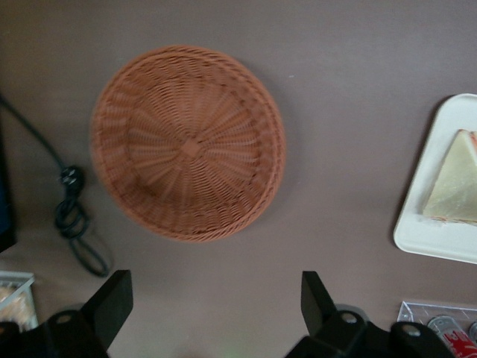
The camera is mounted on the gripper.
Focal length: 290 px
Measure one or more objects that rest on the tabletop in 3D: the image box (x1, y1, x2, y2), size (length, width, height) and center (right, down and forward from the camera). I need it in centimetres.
1. brown wicker basket: [92, 45, 285, 242], [28.2, 27.8, 5.8], [-7.6, -4.7, 45.0] cm

